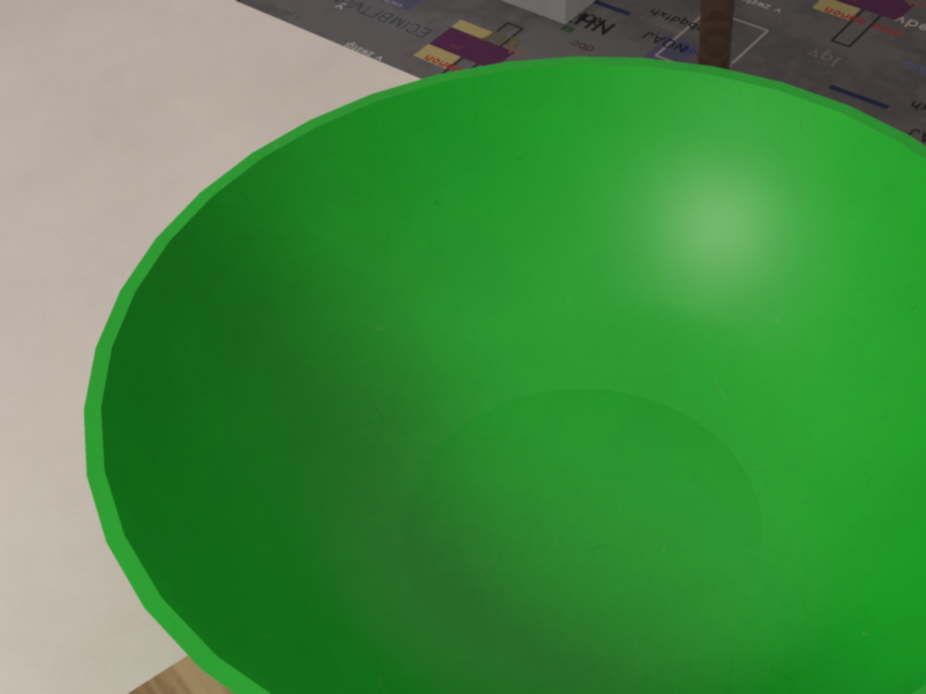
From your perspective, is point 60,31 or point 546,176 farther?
point 60,31

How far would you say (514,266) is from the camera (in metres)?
0.323

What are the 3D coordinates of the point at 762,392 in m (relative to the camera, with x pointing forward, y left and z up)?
(0.306, -0.063, -0.010)

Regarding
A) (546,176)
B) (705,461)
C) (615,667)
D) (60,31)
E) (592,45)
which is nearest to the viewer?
(615,667)

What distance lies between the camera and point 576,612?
27.5cm

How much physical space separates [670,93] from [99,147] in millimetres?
168

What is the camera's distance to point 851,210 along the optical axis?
297 mm

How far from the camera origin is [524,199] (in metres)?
0.322

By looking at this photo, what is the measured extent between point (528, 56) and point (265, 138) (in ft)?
4.114

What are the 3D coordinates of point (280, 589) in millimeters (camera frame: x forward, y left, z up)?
(267, 34, -45)

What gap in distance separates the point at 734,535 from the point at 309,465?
0.086m

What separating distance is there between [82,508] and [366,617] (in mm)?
73

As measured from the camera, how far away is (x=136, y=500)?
24.7 cm

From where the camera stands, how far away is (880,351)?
0.291 m

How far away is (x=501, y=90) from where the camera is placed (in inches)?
12.37

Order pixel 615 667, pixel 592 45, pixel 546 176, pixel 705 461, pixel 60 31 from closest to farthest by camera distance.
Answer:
pixel 615 667, pixel 705 461, pixel 546 176, pixel 60 31, pixel 592 45

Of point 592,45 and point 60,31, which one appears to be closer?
point 60,31

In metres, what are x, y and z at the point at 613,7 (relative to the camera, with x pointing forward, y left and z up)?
(1.671, -0.173, 0.393)

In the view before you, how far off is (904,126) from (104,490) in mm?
1368

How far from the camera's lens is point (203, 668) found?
0.212m

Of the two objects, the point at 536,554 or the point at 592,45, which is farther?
the point at 592,45

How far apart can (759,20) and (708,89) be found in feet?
4.563

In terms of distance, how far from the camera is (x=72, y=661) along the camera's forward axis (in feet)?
0.922
